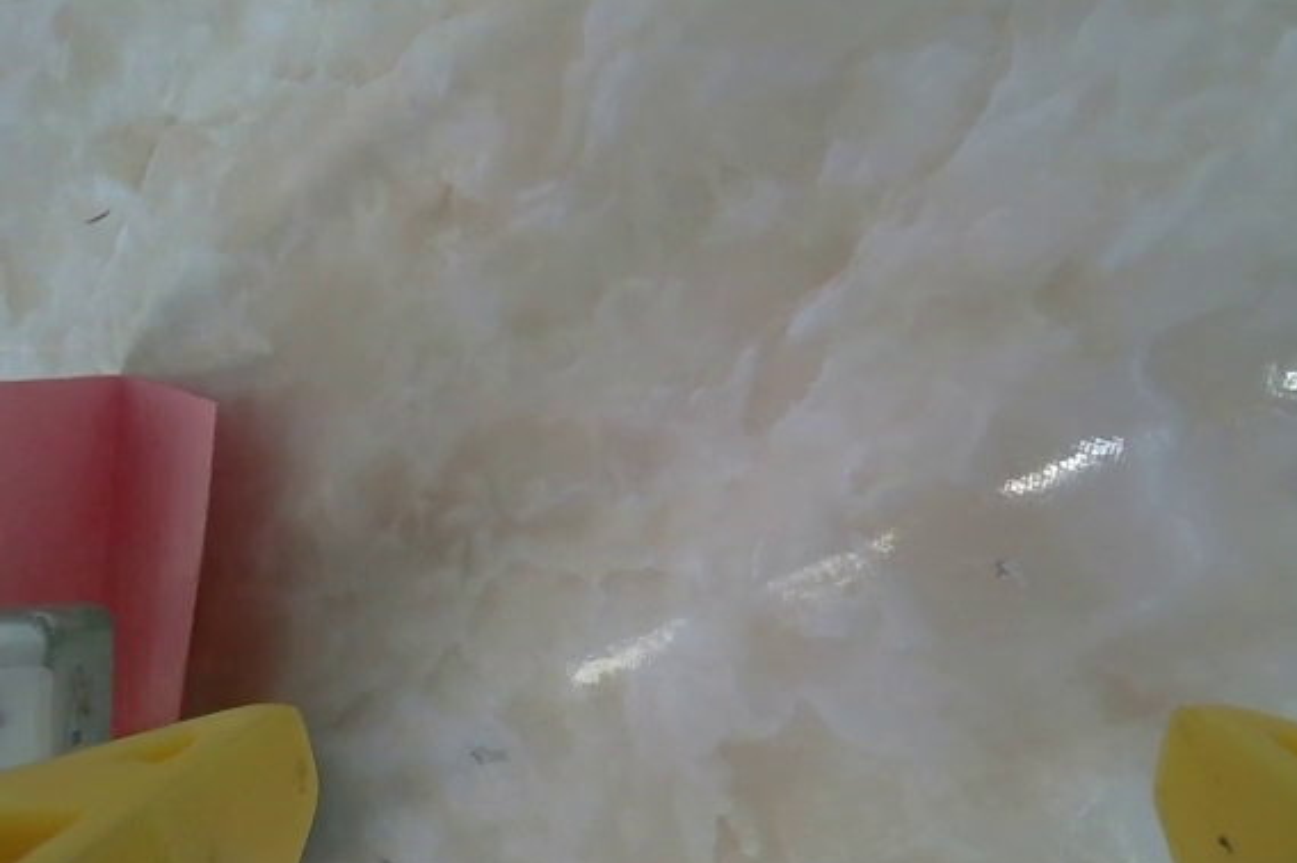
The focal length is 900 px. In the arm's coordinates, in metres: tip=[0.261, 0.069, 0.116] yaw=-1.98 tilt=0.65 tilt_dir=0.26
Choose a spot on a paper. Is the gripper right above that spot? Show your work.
Paper: at (103, 455)
Where the gripper would land: (952, 594)
Gap right in the image ≈ -0.259 m
Gap up in the image ≈ 0.028 m
Image right, in the arm's axes = (cos(yaw), sin(yaw)) = (cos(-1.98), sin(-1.98)) = (-0.398, -0.917)
Image up, in the arm's axes = (-sin(yaw), cos(yaw)) = (0.917, -0.398)
Move = gap right * image right + gap up * image up = -0.259 * (-0.398, -0.917) + 0.028 * (0.917, -0.398) = (0.129, 0.226) m
Target = tip + move = (0.261, 0.069) + (0.129, 0.226) = (0.390, 0.295) m
Distance to move = sqrt(0.129^2 + 0.226^2) = 0.260 m
Lined up (within 0.02 m)? 0.260 >= 0.02, so no
